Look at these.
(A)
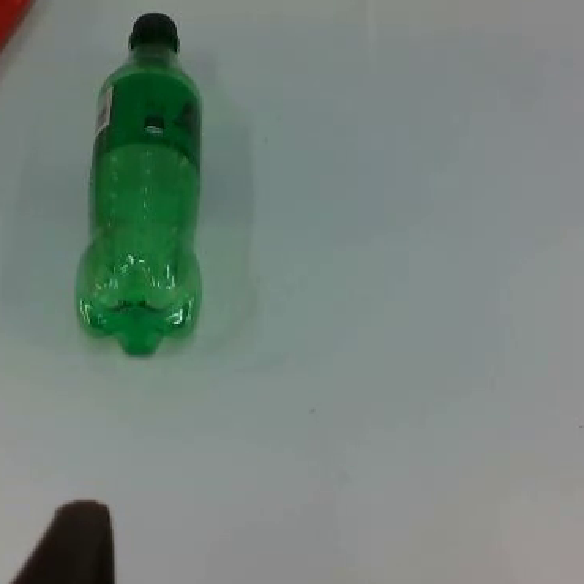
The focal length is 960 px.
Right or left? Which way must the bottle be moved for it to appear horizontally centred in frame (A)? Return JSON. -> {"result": "right"}
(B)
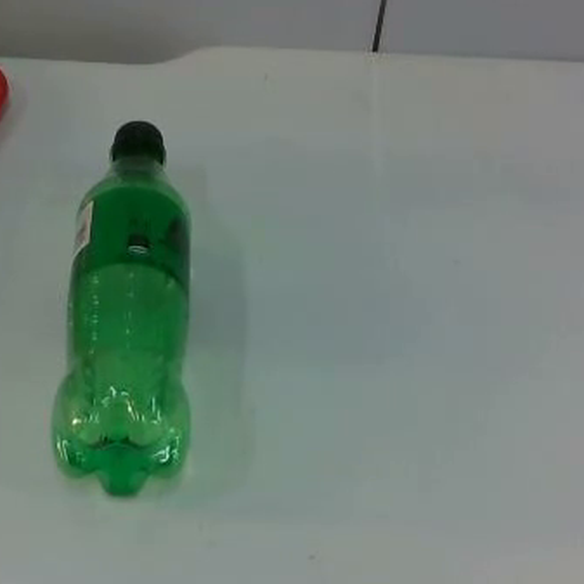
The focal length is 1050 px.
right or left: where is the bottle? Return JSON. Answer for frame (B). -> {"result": "left"}
